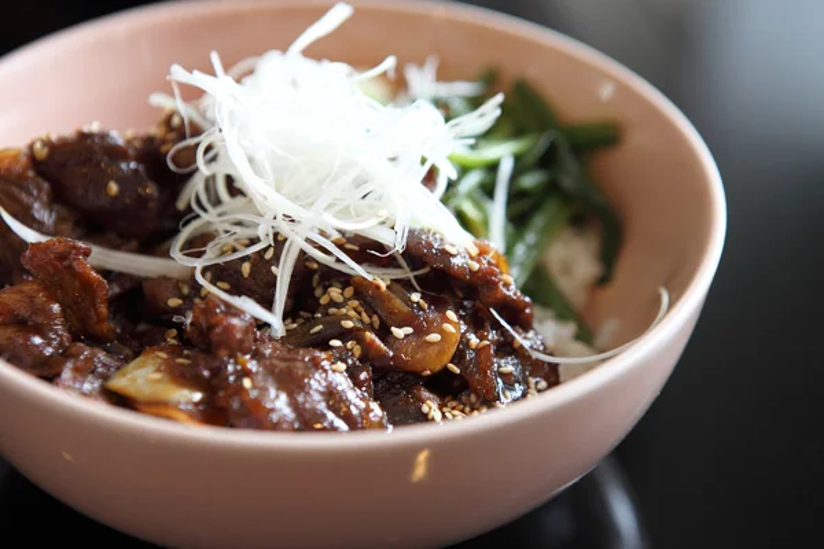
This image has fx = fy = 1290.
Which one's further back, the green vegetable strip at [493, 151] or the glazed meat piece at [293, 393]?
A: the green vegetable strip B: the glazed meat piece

A: the green vegetable strip

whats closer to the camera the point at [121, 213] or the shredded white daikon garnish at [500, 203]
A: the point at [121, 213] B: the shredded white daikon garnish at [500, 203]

A: the point at [121, 213]

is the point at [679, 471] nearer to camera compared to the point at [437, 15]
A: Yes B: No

A: Yes

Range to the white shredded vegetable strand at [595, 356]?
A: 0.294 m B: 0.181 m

A: 0.294 m

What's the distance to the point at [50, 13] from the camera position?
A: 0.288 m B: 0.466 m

B: 0.466 m

